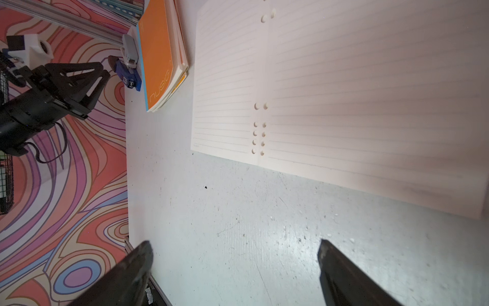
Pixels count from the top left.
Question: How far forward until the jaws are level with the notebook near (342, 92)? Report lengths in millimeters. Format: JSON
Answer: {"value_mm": 80}

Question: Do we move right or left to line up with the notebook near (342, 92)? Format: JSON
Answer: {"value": "right"}

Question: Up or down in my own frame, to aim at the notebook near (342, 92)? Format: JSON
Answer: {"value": "up"}

